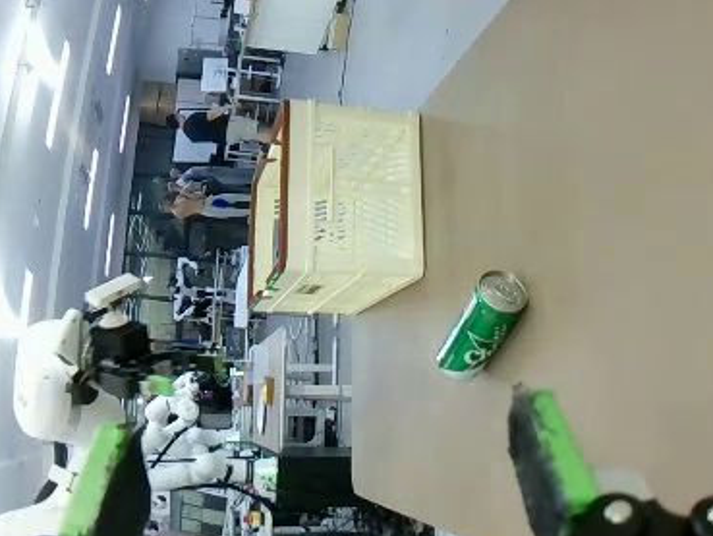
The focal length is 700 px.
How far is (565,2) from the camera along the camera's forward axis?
0.625m

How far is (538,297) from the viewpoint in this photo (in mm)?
666

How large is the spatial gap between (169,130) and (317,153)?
15.097ft

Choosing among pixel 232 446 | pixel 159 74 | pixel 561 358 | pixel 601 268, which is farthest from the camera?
pixel 159 74

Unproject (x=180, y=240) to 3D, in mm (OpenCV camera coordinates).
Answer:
(-1362, -203, 5293)

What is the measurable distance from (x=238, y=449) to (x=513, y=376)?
3.128 m

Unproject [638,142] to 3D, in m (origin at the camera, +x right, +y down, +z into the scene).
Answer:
(0.225, -0.097, 0.518)

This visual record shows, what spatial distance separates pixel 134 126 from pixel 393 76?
7.454 feet

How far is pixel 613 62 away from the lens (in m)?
0.552

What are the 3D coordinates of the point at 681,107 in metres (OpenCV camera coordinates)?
(0.239, -0.115, 0.465)

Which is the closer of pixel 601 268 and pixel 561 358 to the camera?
pixel 601 268

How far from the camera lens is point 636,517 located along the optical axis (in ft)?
0.330

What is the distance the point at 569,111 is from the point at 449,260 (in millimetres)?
315

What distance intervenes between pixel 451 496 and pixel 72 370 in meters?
0.515

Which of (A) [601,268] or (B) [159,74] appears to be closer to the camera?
(A) [601,268]

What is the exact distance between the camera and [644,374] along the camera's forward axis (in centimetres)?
49.6

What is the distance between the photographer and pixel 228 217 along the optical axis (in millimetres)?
5385

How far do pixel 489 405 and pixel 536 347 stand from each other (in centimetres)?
11.7

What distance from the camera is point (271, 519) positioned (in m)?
2.930

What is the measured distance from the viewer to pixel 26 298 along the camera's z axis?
14.520 ft

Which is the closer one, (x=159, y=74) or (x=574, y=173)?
(x=574, y=173)

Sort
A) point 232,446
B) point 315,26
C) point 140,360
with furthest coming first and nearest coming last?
point 315,26, point 232,446, point 140,360

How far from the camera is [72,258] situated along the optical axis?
192.14 inches
